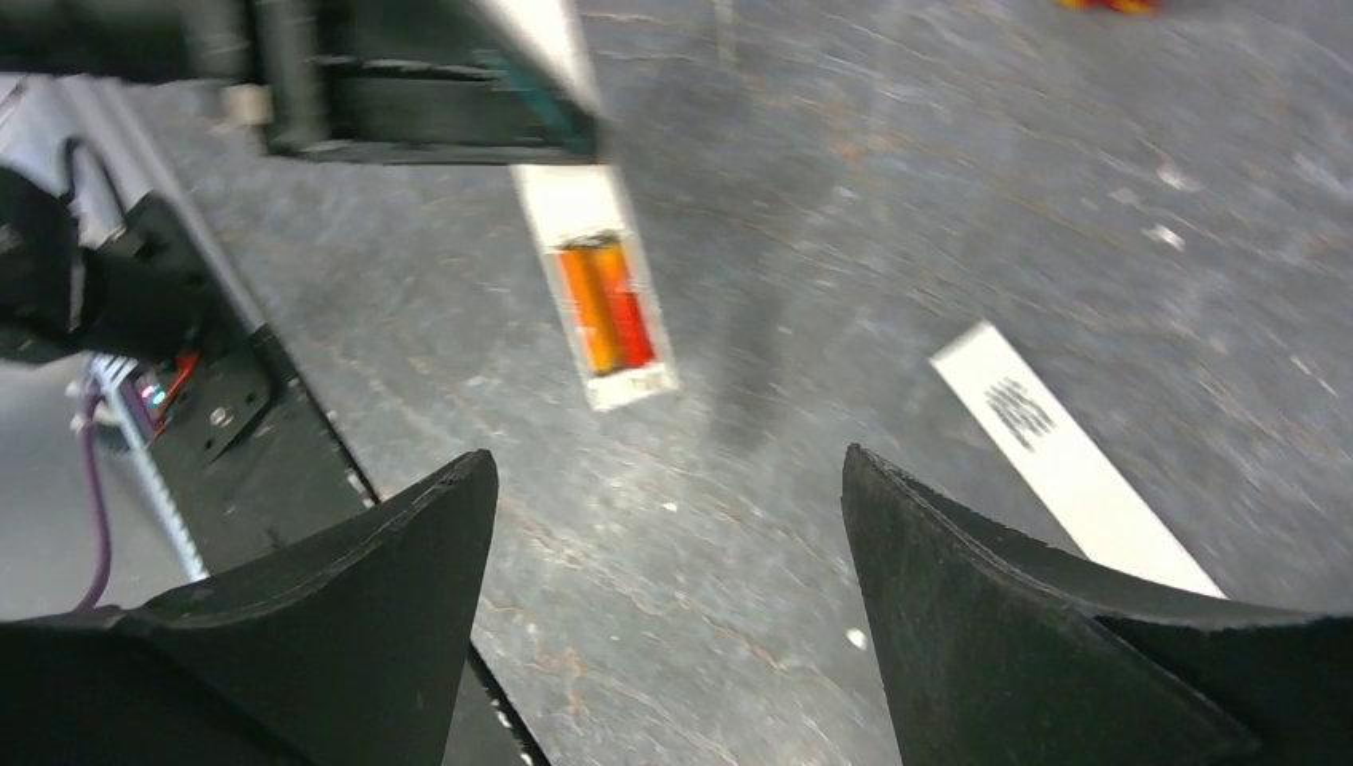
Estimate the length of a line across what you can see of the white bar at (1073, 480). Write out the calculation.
True size ≈ 2.9 cm
Edge pixels: (1045, 505), (1103, 455)
Size in the image = √((1103 − 1045)² + (505 − 455)²) = 77 px
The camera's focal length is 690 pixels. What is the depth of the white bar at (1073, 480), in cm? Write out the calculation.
Depth = focal length × true size ÷ size in the image = 690 × 2.9 ÷ 77 = 26.0 cm
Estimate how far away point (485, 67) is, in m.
0.198
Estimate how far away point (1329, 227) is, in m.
0.255
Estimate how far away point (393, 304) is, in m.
0.395
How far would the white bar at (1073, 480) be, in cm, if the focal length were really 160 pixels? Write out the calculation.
Depth = focal length × true size ÷ size in the image = 160 × 2.9 ÷ 77 = 6.0 cm
